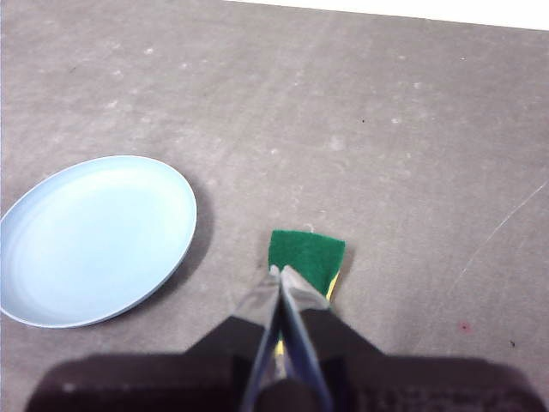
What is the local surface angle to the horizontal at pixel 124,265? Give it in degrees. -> 1
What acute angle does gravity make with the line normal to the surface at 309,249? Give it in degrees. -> 9
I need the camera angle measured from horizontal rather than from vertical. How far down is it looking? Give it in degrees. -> 51
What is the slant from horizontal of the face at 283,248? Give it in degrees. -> 18
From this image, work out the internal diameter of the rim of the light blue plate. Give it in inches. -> 7.3
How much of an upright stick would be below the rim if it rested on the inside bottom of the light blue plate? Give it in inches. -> 0.9
